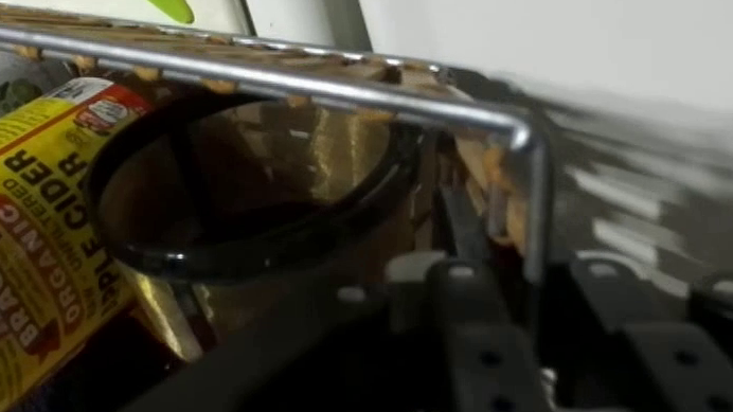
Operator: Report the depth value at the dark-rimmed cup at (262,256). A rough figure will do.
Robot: 18 cm.
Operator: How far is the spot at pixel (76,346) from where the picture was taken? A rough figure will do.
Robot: 23 cm.
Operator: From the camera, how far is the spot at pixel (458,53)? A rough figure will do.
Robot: 25 cm.
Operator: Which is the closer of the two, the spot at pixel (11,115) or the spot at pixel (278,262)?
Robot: The spot at pixel (278,262).
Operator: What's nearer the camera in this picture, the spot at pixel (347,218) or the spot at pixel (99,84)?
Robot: The spot at pixel (347,218).
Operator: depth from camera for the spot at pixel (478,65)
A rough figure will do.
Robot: 25 cm.
